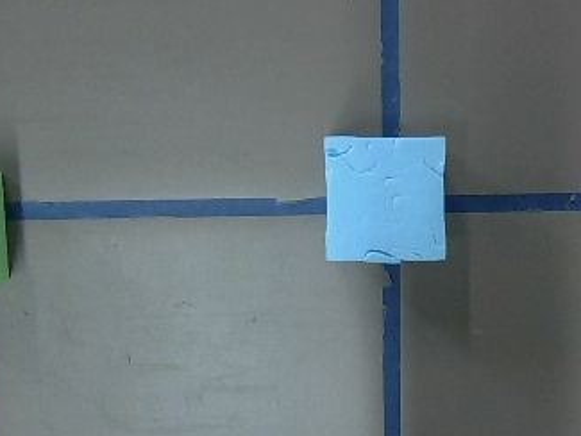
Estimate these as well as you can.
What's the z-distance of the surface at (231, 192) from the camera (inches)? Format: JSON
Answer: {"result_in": 18.3}
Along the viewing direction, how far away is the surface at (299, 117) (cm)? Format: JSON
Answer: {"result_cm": 45.8}
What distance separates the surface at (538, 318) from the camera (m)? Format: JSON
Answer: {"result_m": 0.457}
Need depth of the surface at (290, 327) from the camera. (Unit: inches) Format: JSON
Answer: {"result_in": 18.5}
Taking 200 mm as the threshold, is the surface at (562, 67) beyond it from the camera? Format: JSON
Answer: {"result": true}
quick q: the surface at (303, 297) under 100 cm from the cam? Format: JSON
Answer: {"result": true}
